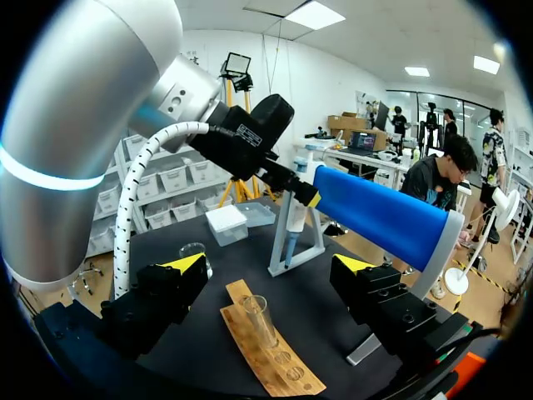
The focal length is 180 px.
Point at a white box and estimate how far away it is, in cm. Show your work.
Position in the image: (226, 221)
Endpoints: (210, 230), (246, 218)
Apparent span = sqrt((246 - 210)^2 + (230 - 218)^2) = 38 px
Actual span ≈ 11.6 cm
Distance from the camera = focal length * actual span / apparent span = 180 * 11.6 / 38 = 54.9 cm
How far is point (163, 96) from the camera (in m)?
0.113
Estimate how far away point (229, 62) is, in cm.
124.8
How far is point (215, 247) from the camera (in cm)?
51.1
